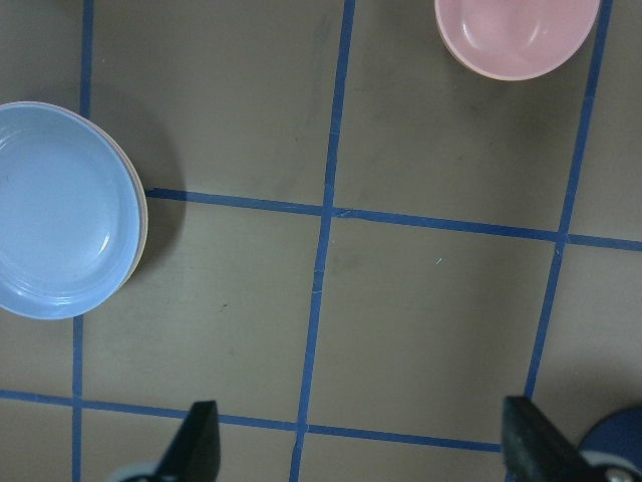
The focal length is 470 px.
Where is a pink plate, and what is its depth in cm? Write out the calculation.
Position in the image: (505, 39)
Edges: (443, 40), (584, 40)
Size in pixels = 584 - 443 = 141 px
Real size ≈ 11.7 cm
Distance = focal length · real size / size in pixels = 470 · 11.7 / 141 = 39.0 cm
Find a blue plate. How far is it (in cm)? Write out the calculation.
Position in the image: (70, 210)
Edges: (72, 112), (72, 315)
Size in pixels = 315 - 112 = 203 px
Real size ≈ 19.3 cm
Distance = focal length · real size / size in pixels = 470 · 19.3 / 203 = 44.7 cm
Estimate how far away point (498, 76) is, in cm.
39.8
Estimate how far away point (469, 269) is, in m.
0.47
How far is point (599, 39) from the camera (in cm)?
43.2
